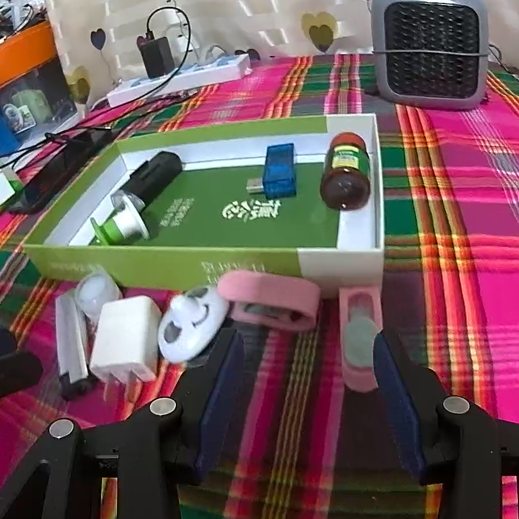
<question>If pixel rows were numbered from the bottom of the photo upward, which of the bottle at (344, 180) or the grey fan heater at (430, 51) would sit on a lower-numbered row?</question>
<answer>the bottle</answer>
<question>If paper is unrolled rightward across the image from beyond both, which of the bottle at (344, 180) or the white power strip at (233, 66) vanishes under it first?</question>
<answer>the white power strip</answer>
<question>Suppose the image is rotated so its right edge becomes the top edge. Would the bottle at (344, 180) be above or below the grey fan heater at (430, 51)?</question>
<answer>below</answer>
<question>Which of the bottle at (344, 180) or the white power strip at (233, 66) has the larger y coordinate if y increases upward in the image?</question>
<answer>the white power strip</answer>
<question>If the grey fan heater at (430, 51) were pushed directly away from the white power strip at (233, 66), would it move to the right or left in the image?</question>
<answer>right</answer>
<question>Would a positive result for the width of the bottle at (344, 180) minus the width of the grey fan heater at (430, 51) indicate a calculation mistake?</question>
<answer>yes</answer>
